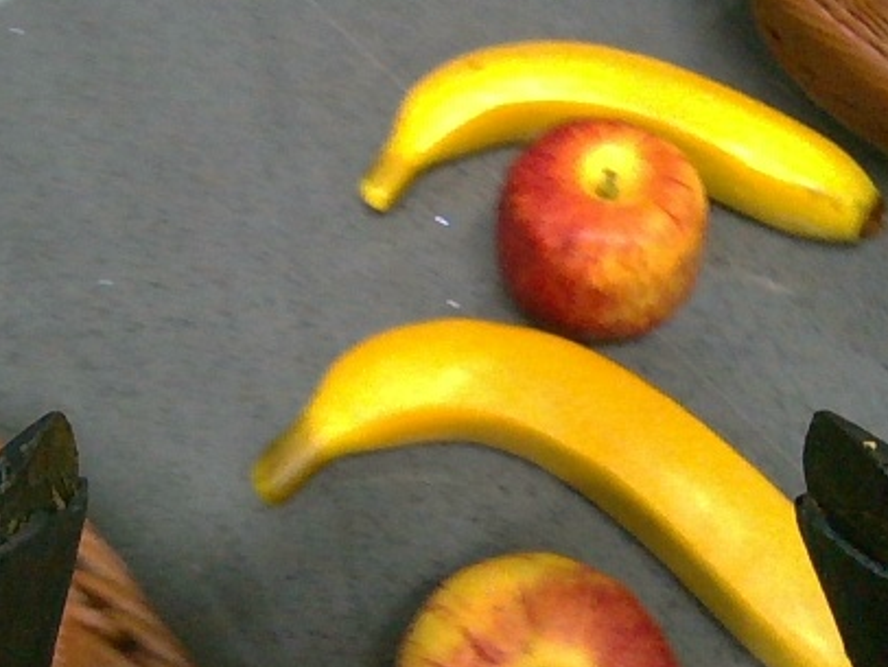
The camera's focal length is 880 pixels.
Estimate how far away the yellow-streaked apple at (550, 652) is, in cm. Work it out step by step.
Real span ≈ 6.2 cm
Edges: (401, 652), (672, 652)
Span in pixels = 672 - 401 = 271 px
Depth = focal length × real span / span in pixels = 880 × 6.2 / 271 = 20.1 cm
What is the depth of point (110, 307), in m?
0.33
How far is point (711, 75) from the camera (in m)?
0.39
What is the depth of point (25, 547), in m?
0.08
